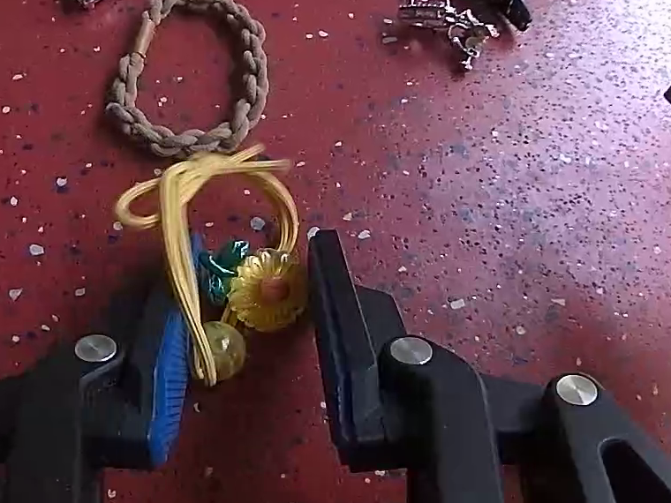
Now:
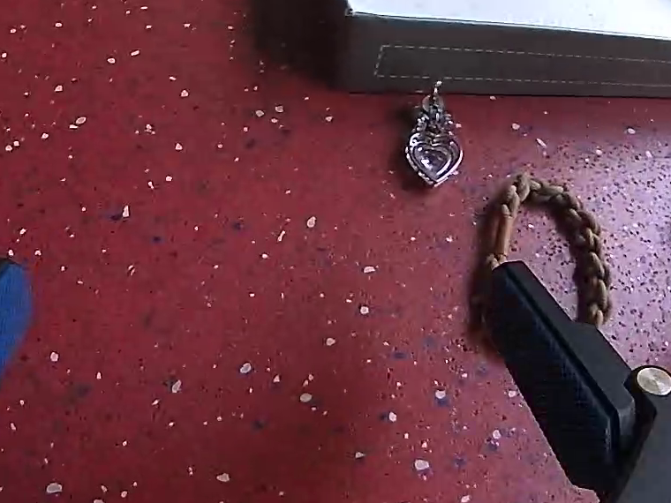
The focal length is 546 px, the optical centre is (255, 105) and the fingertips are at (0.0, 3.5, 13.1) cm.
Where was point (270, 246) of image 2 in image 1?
out of view
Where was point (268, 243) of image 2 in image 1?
out of view
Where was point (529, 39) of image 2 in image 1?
out of view
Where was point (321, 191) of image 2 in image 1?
out of view
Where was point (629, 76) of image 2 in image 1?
out of view
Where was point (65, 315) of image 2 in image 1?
out of view
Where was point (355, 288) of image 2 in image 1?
[2, 92]
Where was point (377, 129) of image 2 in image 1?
out of view
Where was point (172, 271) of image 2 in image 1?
out of view
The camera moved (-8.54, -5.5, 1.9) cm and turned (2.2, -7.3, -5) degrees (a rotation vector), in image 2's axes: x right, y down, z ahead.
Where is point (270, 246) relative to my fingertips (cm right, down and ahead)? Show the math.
In image 1: out of view, so can't triangulate
Depth by eye ≈ 15.4 cm
Right of the camera = (x − centre x) × depth ÷ focal length = (270 − 255) × 15.4 ÷ 546 = 0.4 cm
Down from the camera = (y − centre y) × depth ÷ focal length = (246 − 105) × 15.4 ÷ 546 = 4.0 cm
Offset = (right, down, depth) − fingertips = (0.4, 4.0, 15.4) − (0.0, 3.5, 13.1) = (0.4, 0.5, 2.3) cm
Between the fingers? no
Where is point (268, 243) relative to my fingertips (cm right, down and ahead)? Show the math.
In image 1: out of view, so can't triangulate
Depth by eye ≈ 15.4 cm
Right of the camera = (x − centre x) × depth ÷ focal length = (268 − 255) × 15.4 ÷ 546 = 0.4 cm
Down from the camera = (y − centre y) × depth ÷ focal length = (243 − 105) × 15.4 ÷ 546 = 3.9 cm
Offset = (right, down, depth) − fingertips = (0.4, 3.9, 15.4) − (0.0, 3.5, 13.1) = (0.4, 0.4, 2.3) cm
Between the fingers? no
